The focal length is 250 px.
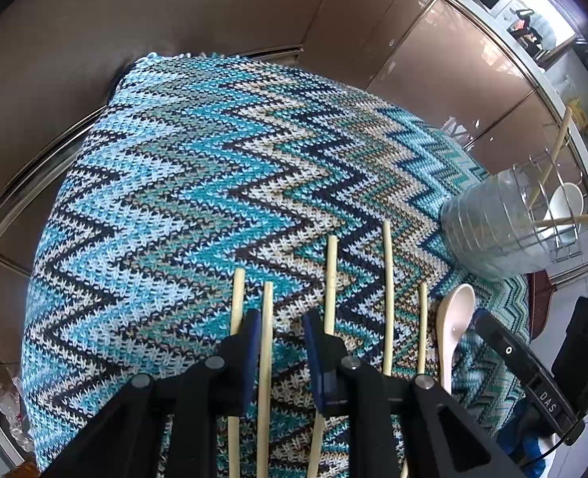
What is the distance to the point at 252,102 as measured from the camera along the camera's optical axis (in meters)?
0.180

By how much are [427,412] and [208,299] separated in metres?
0.111

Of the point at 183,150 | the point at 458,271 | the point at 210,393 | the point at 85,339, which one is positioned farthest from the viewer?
the point at 458,271

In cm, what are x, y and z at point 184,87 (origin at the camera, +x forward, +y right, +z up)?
(16.6, -9.1, 13.0)

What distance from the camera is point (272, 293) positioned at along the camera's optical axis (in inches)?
5.20

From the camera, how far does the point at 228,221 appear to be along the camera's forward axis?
138 millimetres

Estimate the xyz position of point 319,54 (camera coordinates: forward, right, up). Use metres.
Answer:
(0.410, 0.057, 0.389)

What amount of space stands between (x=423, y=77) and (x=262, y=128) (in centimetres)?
89.4

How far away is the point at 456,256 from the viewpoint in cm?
19.5

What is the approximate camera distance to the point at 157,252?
4.64 inches

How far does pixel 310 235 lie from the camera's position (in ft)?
0.502

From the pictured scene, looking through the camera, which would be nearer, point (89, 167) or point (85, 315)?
point (85, 315)

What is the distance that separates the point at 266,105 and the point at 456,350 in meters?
0.267

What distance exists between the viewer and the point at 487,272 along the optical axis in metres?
0.190

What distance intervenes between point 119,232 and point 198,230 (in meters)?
0.047

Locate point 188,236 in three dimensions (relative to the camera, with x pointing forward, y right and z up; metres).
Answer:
(0.127, -0.058, 0.002)

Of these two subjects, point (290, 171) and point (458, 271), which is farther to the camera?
point (458, 271)

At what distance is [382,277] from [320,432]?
10.9cm

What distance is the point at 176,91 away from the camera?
161 mm

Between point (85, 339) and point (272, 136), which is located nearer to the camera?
point (85, 339)

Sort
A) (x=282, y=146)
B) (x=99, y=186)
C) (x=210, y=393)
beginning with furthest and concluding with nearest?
1. (x=282, y=146)
2. (x=99, y=186)
3. (x=210, y=393)

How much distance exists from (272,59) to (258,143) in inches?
11.09

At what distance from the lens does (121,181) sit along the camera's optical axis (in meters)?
0.123
